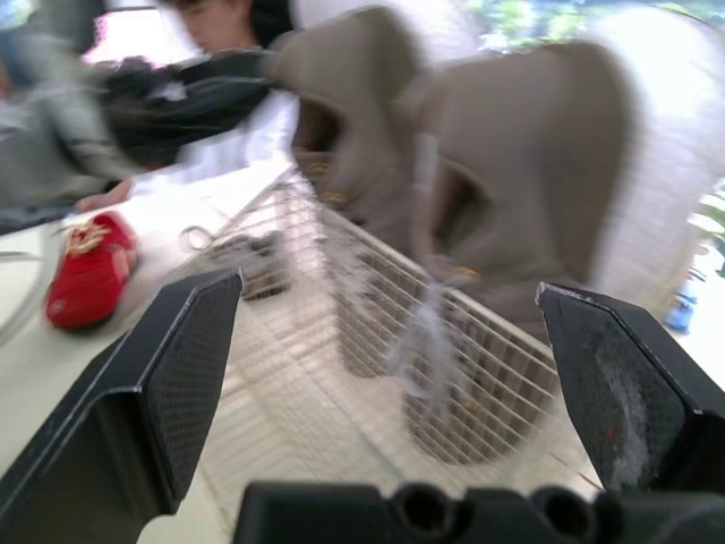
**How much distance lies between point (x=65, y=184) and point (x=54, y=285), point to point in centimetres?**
24.2 cm

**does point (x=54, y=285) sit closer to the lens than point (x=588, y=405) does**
nope

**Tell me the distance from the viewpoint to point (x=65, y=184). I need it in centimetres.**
28.3 cm

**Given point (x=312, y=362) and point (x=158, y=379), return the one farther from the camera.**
point (x=312, y=362)

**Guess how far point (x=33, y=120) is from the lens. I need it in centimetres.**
25.9 cm

